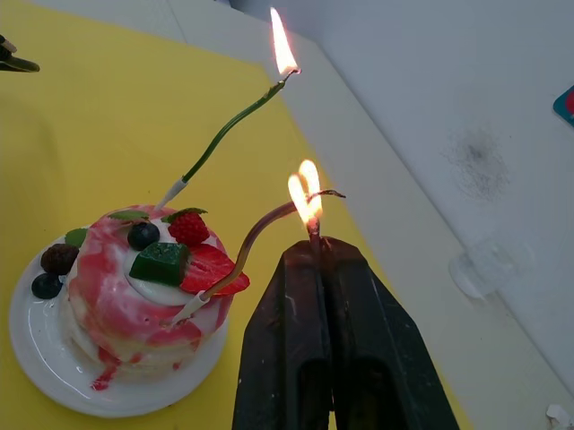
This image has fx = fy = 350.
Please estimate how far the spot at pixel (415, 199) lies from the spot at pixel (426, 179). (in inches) Approximately 3 in.
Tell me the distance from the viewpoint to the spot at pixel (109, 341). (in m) Approximately 0.17 m.
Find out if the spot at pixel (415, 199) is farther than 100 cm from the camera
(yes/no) No.
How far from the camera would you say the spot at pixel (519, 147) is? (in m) Approximately 0.55 m.
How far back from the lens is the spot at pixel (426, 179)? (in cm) Approximately 66 cm.
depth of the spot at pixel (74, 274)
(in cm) Approximately 18 cm.
